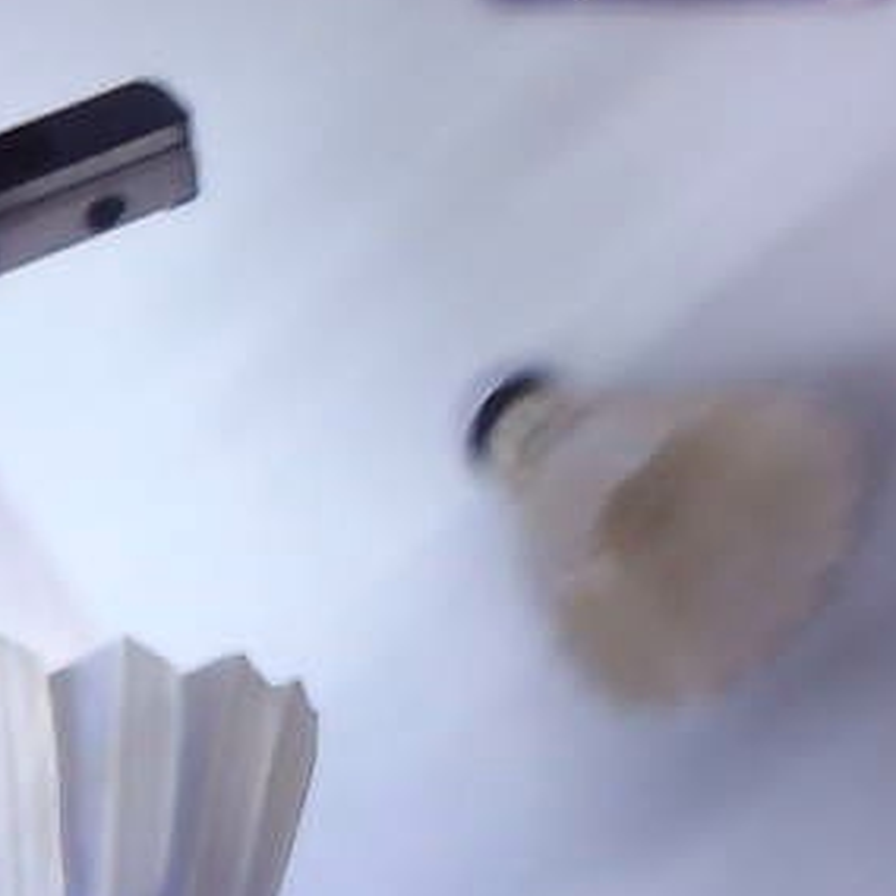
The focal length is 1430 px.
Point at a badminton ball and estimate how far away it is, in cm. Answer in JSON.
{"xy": [686, 518], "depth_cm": 27.9}
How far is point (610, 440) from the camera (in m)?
0.26
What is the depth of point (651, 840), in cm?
28.0
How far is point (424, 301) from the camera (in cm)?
35.9
